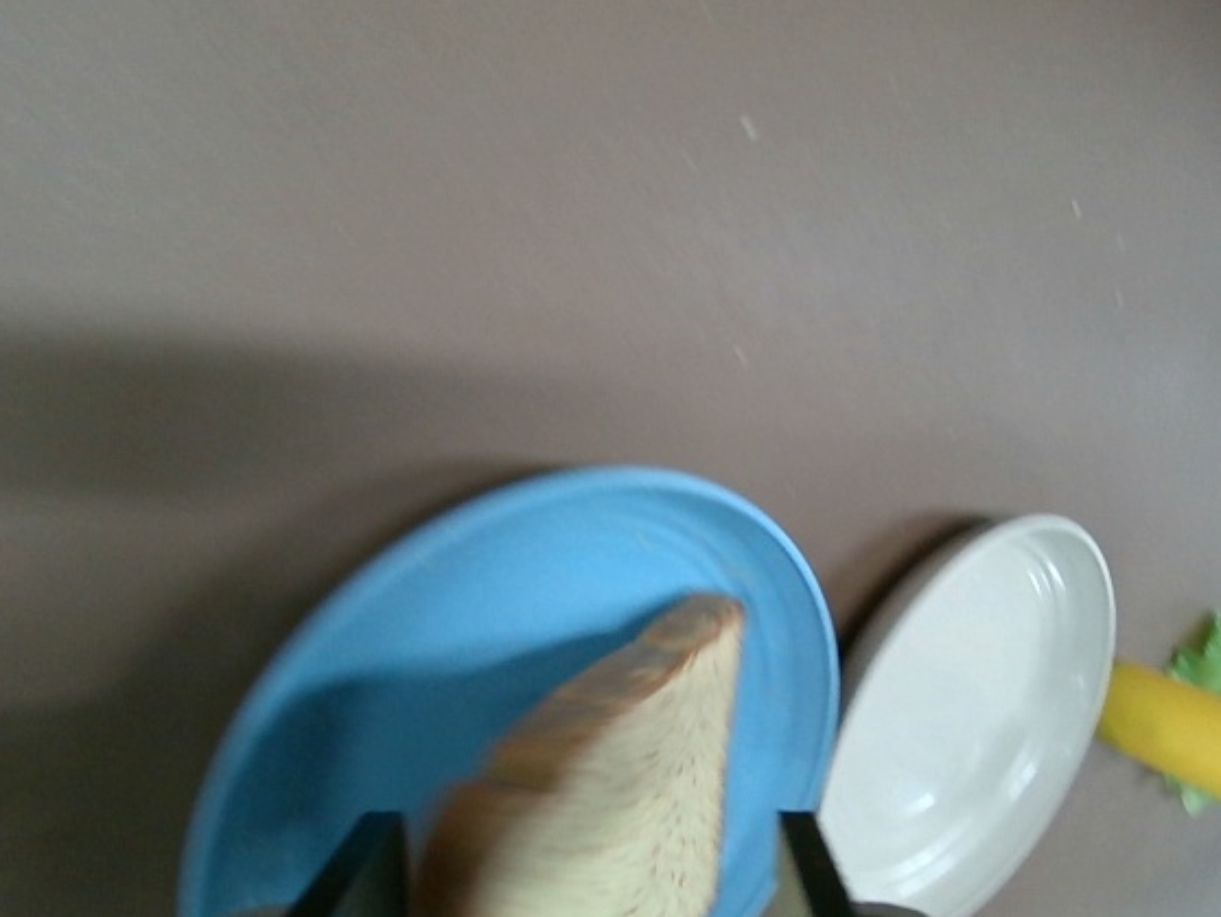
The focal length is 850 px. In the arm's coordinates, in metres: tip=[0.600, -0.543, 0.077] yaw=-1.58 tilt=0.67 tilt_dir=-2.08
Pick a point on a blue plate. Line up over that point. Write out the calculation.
Blue plate: at (386, 701)
Going straight down, the gripper lands at: (590, 846)
Offset right in the image: about -0.015 m
Offset up in the image: about 0.001 m
Image right, in the arm's axes = (cos(yaw), sin(yaw)) = (cos(-1.58), sin(-1.58)) = (-0.009, -1.000)
Image up, in the arm's axes = (-sin(yaw), cos(yaw)) = (1.000, -0.009)
Move = offset right * image right + offset up * image up = -0.015 * (-0.009, -1.000) + 0.001 * (1.000, -0.009) = (0.001, 0.015) m
New position = tip + move = (0.600, -0.543) + (0.001, 0.015) = (0.601, -0.528) m
Length of the move = sqrt(0.001^2 + 0.015^2) = 0.015 m
Lined up to begin with (within 0.02 m)? 0.015 < 0.02, so yes
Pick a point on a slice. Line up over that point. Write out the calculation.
Slice: at (572, 861)
Going straight down, the gripper lands at: (590, 846)
Offset right in the image: about -0.005 m
Offset up in the image: about 0.001 m
Image right, in the arm's axes = (cos(yaw), sin(yaw)) = (cos(-1.58), sin(-1.58)) = (-0.009, -1.000)
Image up, in the arm's axes = (-sin(yaw), cos(yaw)) = (1.000, -0.009)
Move = offset right * image right + offset up * image up = -0.005 * (-0.009, -1.000) + 0.001 * (1.000, -0.009) = (0.001, 0.005) m
New position = tip + move = (0.600, -0.543) + (0.001, 0.005) = (0.601, -0.538) m
Length of the move = sqrt(0.001^2 + 0.005^2) = 0.005 m
Lined up to begin with (within 0.02 m)? 0.005 < 0.02, so yes
